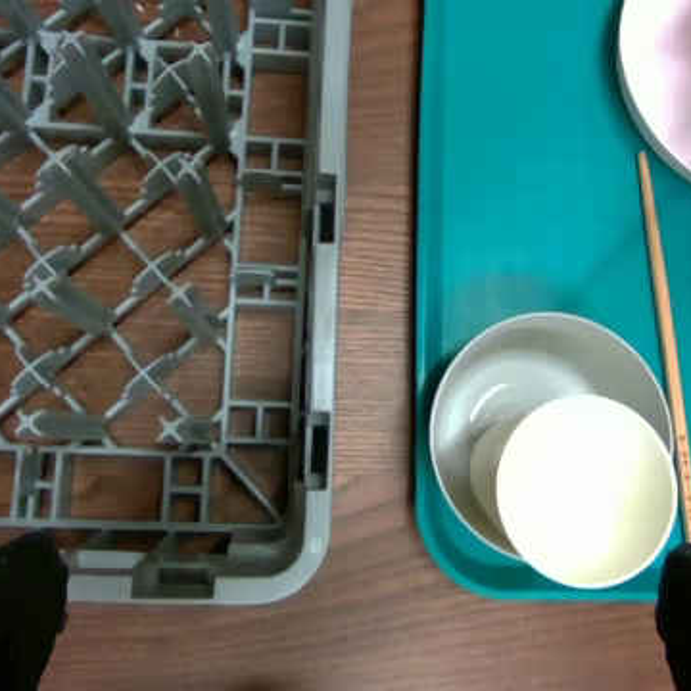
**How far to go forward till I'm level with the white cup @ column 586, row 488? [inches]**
It's 5.1 inches.

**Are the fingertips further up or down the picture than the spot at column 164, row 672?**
The fingertips are further up in the picture.

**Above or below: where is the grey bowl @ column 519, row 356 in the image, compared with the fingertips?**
In the image, the grey bowl @ column 519, row 356 is above the fingertips.

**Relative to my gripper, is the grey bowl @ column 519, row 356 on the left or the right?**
Should be right.

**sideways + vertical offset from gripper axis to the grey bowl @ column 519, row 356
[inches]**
Aligning the claw with the grey bowl @ column 519, row 356 in the gripper frame takes 3.2 inches to the right and 3.1 inches down.

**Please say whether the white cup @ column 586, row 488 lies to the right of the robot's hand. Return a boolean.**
true

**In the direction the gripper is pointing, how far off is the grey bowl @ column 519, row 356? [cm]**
It's 22.5 centimeters.

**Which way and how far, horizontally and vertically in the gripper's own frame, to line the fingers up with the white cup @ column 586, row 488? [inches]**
You'd move 3.6 inches to the right and 3.5 inches down.

